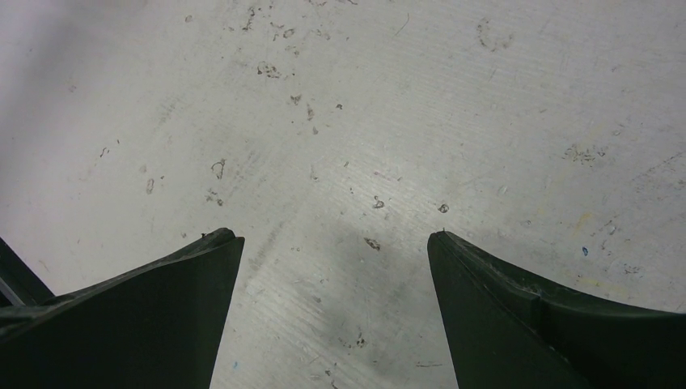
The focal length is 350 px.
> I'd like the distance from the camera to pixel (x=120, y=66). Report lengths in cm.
Looks like 30.2 cm.
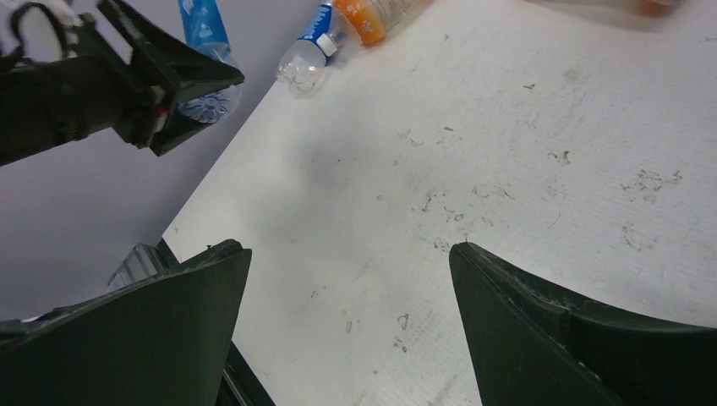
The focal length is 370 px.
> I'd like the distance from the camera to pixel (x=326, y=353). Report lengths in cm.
Looks like 36.6 cm.
